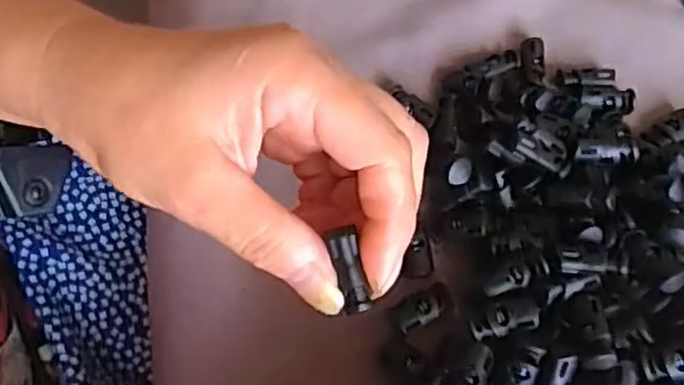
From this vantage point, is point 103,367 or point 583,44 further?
point 103,367

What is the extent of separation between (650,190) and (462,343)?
0.102m

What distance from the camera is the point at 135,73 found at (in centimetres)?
20.4

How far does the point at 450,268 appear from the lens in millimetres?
302

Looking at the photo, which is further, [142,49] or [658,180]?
[658,180]

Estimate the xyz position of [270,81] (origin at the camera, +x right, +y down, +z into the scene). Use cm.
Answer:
(-2.1, -3.3, 19.6)

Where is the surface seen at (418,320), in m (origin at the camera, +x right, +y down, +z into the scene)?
(0.032, 0.053, 0.289)

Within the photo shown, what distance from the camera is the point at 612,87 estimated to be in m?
0.329

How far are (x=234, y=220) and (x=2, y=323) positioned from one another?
0.173m

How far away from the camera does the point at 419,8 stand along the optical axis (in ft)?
1.150

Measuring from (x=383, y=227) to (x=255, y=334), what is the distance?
112 mm

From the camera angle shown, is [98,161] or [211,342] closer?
[98,161]

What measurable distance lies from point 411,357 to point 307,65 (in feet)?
0.461

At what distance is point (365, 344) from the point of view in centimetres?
28.7

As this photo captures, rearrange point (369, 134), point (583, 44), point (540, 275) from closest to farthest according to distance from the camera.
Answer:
1. point (369, 134)
2. point (540, 275)
3. point (583, 44)

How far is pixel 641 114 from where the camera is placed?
1.087 feet

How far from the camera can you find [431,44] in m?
0.340

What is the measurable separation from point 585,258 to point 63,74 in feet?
0.664

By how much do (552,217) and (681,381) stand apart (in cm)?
7.6

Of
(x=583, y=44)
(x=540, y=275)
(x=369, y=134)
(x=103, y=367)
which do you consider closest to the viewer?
(x=369, y=134)

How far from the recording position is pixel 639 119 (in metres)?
0.330

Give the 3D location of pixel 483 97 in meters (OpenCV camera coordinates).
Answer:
(0.066, -0.045, 0.315)

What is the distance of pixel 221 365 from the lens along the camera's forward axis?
29.0 centimetres
